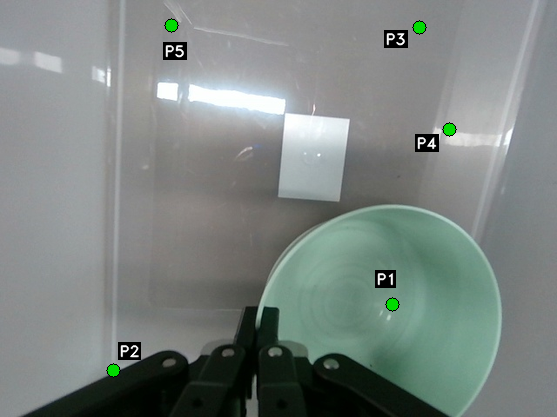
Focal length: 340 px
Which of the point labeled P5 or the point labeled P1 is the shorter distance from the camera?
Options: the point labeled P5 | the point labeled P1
the point labeled P5
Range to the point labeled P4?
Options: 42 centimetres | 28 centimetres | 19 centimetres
19 centimetres
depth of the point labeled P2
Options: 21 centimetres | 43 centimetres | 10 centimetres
21 centimetres
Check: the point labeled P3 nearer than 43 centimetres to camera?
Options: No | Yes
Yes
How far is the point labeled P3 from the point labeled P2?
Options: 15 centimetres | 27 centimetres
27 centimetres
